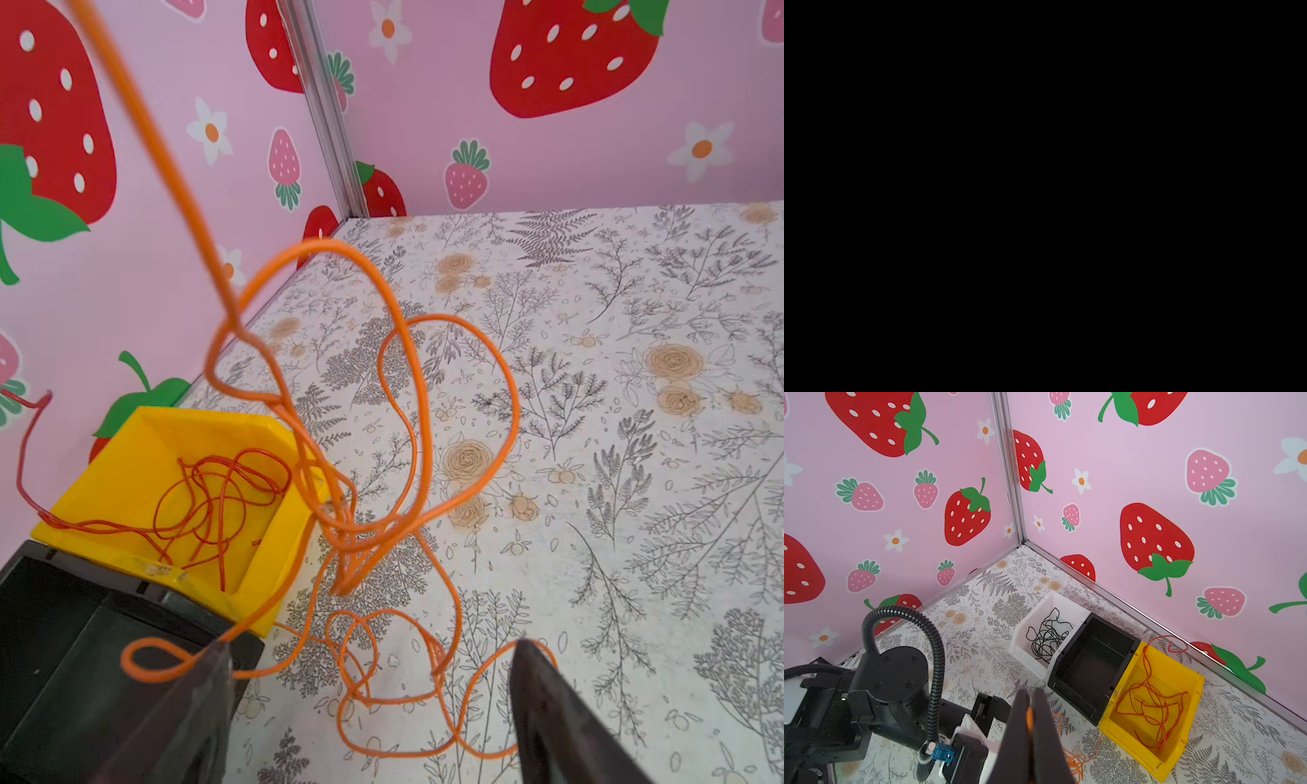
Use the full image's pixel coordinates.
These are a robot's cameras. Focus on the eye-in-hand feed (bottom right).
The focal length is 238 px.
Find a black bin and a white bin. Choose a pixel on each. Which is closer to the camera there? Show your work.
Black bin: at (1099, 666), depth: about 55.8 cm
White bin: at (1066, 604), depth: about 61.6 cm
Comparison: 55.8 < 61.6
Answer: black bin
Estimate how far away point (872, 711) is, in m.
0.247
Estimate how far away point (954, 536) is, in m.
0.785
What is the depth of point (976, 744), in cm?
21.4
